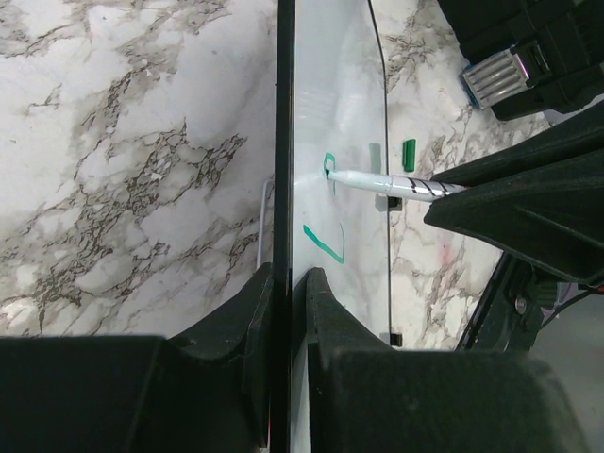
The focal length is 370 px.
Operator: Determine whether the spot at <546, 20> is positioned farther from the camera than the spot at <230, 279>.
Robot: yes
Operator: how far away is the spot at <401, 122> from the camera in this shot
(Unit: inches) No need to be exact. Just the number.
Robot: 18
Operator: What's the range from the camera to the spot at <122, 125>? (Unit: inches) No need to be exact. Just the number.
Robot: 11
